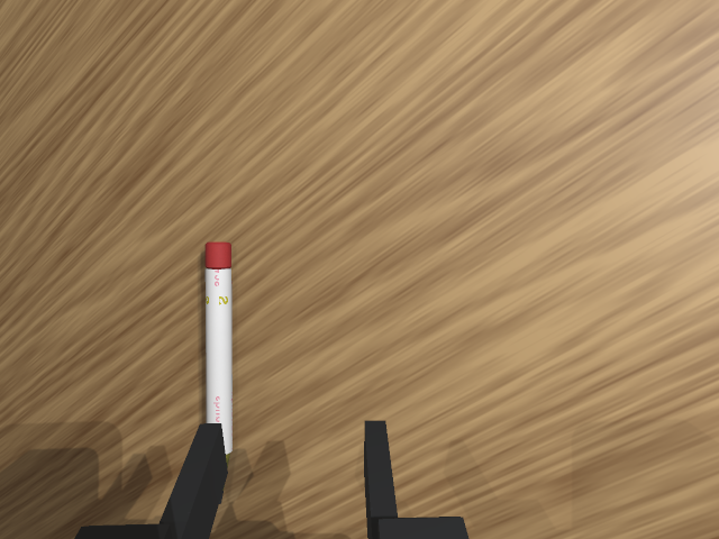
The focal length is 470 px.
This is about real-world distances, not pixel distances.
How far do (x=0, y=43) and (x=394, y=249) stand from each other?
27.6cm

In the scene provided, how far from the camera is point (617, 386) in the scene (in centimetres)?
16.1

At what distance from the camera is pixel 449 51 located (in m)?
0.180

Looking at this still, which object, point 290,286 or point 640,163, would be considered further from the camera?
point 290,286

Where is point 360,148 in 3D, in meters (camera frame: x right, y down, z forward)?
(0.000, -0.050, 0.195)

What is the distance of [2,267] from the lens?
285 millimetres

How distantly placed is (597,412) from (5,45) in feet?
1.195

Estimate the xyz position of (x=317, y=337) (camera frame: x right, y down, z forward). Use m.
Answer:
(-0.018, 0.030, 0.205)

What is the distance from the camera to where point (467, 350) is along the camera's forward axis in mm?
180

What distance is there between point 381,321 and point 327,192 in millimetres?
60

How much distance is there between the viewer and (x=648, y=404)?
6.22 inches

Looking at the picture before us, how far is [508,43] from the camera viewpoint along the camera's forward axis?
6.75 inches

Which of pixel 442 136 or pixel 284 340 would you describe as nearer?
pixel 442 136

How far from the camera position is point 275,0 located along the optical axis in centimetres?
20.8

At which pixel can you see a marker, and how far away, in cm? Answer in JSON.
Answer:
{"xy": [219, 340], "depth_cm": 21.2}

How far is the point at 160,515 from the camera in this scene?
0.796 feet

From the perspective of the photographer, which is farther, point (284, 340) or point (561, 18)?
point (284, 340)

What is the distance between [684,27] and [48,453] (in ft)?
1.192
